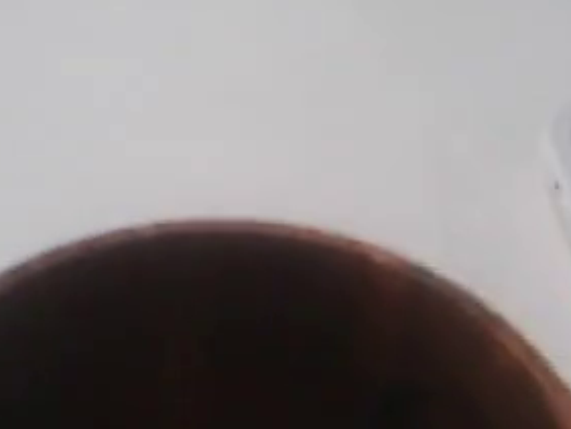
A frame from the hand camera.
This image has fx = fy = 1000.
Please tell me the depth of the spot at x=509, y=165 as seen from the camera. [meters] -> 0.279
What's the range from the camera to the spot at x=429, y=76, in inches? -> 12.5
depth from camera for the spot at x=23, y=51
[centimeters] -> 31.0
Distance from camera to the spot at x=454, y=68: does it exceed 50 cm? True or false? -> False
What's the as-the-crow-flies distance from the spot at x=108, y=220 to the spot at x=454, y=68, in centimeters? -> 13.4
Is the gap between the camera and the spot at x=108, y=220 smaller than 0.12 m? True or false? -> False
